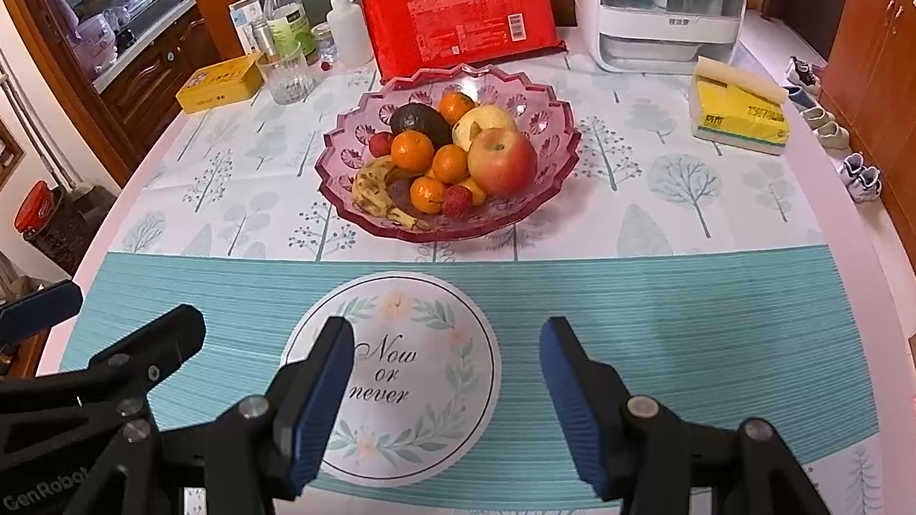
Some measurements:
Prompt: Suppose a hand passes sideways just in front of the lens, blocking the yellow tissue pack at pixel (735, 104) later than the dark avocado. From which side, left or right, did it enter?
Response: left

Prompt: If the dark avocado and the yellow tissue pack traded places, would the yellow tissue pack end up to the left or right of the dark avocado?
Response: left

